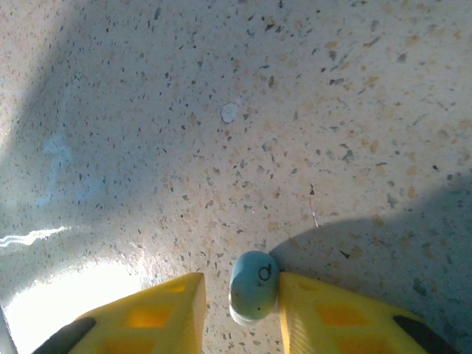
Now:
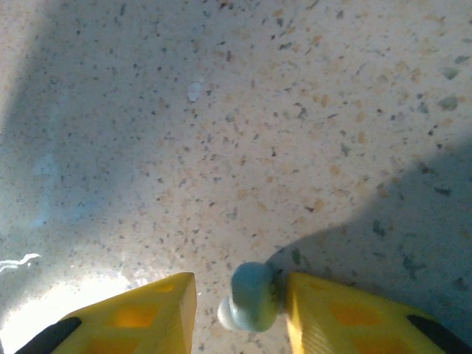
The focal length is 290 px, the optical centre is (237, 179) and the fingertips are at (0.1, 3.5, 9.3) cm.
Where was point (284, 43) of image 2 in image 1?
[335, 79]
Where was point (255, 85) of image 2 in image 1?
[298, 118]
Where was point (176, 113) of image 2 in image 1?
[208, 131]
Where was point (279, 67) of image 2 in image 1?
[327, 103]
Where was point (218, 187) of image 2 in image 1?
[246, 216]
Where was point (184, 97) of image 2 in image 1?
[218, 117]
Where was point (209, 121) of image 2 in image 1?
[243, 146]
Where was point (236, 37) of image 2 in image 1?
[281, 63]
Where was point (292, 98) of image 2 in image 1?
[338, 138]
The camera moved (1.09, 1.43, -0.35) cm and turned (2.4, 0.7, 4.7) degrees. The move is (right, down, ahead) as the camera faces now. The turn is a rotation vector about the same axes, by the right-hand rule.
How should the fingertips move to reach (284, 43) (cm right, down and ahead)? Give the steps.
In image 1: (335, 79)
Lens distortion: small
Corrected for the turn = (335, 79) rotated by (-2.4, -0.7, -4.7) degrees = (322, 85)
Disparity in y = 85 - 43 = 42 px
Pixels from centre = 85 - 179 = -94 px
Depth = (focal length × move down - pixels from centre × move ahead) / disparity = (290 × 1.43 - (-94) × (-0.35)) / 42 = (414.7 - 32.9) / 42 = 381.8 / 42 = 9.1 cm
Right of the camera = (x - centre x) × depth / focal length = (284 - 237) × 9.1 / 290 = 1.5 cm
Down from the camera = (y - centre y) × depth / focal length = (43 - 179) × 9.1 / 290 = -4.3 cm
Offset = (right, down, depth) - fingertips = (1.5, -4.3, 9.1) - (0.1, 3.5, 9.3) = (1.4, -7.8, -0.2) cm
Between the fingers? no
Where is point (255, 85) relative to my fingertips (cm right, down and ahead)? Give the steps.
In image 1: (298, 118)
Lens distortion: small
Corrected for the turn = (298, 118) rotated by (-2.4, -0.7, -4.7) degrees = (289, 126)
Disparity in y = 126 - 85 = 41 px
Pixels from centre = 126 - 179 = -53 px
Depth = (focal length × move down - pixels from centre × move ahead) / disparity = (290 × 1.43 - (-53) × (-0.35)) / 41 = (414.7 - 18.55) / 41 = 396.15 / 41 = 9.7 cm
Right of the camera = (x - centre x) × depth / focal length = (255 - 237) × 9.7 / 290 = 0.6 cm
Down from the camera = (y - centre y) × depth / focal length = (85 - 179) × 9.7 / 290 = -3.1 cm
Offset = (right, down, depth) - fingertips = (0.6, -3.1, 9.7) - (0.1, 3.5, 9.3) = (0.5, -6.6, 0.4) cm
Between the fingers? no
